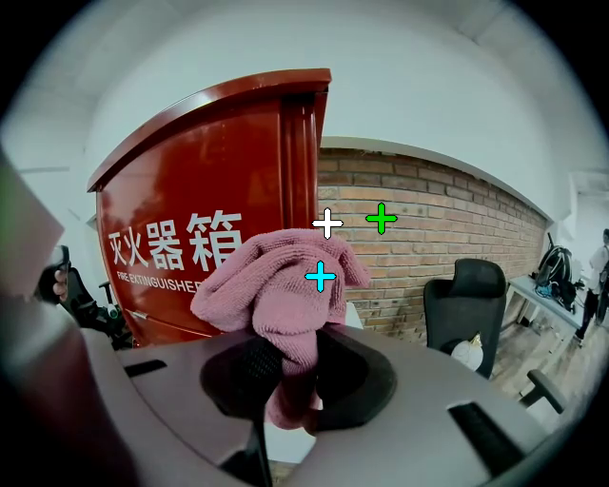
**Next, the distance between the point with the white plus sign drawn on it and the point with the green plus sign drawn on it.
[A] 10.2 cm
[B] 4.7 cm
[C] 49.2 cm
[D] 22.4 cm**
[D]

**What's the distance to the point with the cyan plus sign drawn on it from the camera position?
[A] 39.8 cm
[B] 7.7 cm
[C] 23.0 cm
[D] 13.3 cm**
[B]

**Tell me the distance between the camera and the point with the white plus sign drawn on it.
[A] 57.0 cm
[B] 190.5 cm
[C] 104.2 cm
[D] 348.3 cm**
[A]

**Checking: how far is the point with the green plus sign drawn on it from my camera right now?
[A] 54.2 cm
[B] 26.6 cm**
[A]

